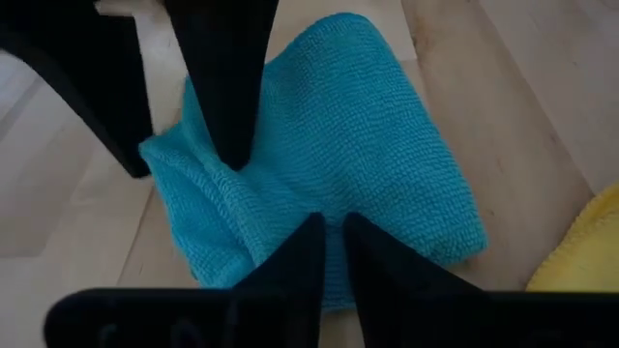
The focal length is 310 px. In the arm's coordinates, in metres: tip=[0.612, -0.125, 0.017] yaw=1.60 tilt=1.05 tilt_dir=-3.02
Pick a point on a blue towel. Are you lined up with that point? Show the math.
Blue towel: at (329, 154)
Spot straight below the gripper: (342, 242)
Error right in the picture ≈ -0.002 m
Error up in the picture ≈ 0.028 m
Picture right, in the arm's axes = (cos(yaw), sin(yaw)) = (cos(1.60), sin(1.60)) = (-0.029, 1.000)
Picture up, in the arm's axes = (-sin(yaw), cos(yaw)) = (-1.000, -0.029)
Move = error right · picture right + error up · picture up = -0.002 · (-0.029, 1.000) + 0.028 · (-1.000, -0.029) = (-0.028, -0.003) m
Goal = tip + move = (0.612, -0.125) + (-0.028, -0.003) = (0.584, -0.128) m
Length of the move = √((-0.028)² + (-0.003)²) = 0.028 m
Lined up (within 0.02 m)? 0.028 ≥ 0.02, so no
